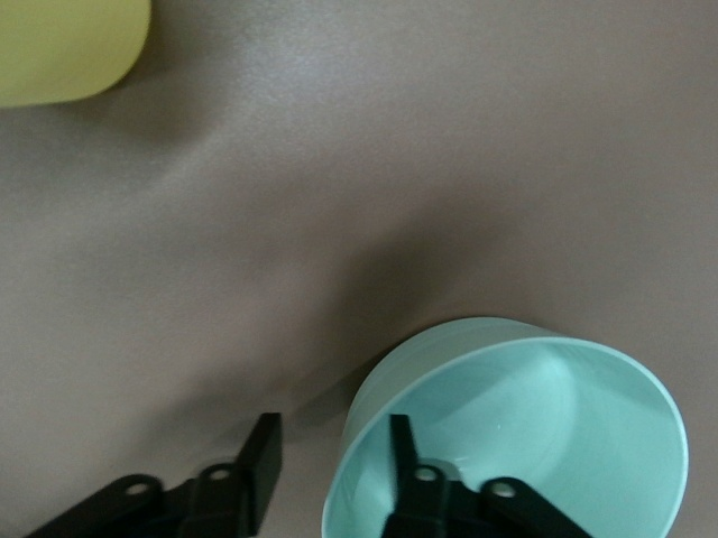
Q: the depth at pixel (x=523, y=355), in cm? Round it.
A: Approx. 17 cm
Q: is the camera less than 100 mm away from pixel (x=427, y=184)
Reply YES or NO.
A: NO
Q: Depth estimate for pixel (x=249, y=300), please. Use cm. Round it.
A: Approx. 15 cm
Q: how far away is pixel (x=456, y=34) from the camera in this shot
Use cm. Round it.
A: Approx. 13 cm
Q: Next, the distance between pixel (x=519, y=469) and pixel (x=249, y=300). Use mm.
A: Approx. 134 mm
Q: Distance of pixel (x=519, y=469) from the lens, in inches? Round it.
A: Approx. 7 in
